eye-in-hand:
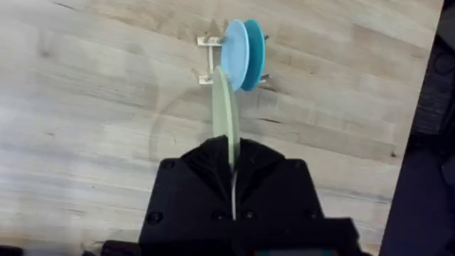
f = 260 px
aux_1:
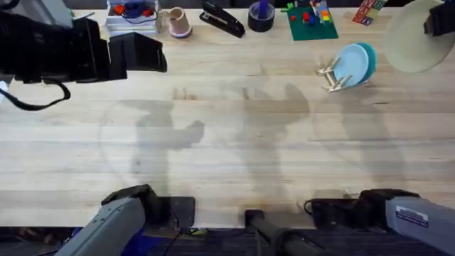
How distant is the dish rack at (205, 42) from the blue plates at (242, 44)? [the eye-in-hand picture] Just about 0.094 meters.
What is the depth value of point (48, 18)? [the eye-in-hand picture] It's 0.417 meters away.
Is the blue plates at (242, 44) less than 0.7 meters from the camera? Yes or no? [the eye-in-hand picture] Yes
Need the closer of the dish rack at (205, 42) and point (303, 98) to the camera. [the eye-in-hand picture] The dish rack at (205, 42) is nearer.
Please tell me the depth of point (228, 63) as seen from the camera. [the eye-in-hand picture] 0.456 meters.
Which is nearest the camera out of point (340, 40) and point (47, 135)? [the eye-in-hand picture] The closer one is point (47, 135).
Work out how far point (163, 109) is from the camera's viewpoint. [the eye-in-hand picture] Roughly 0.470 meters.
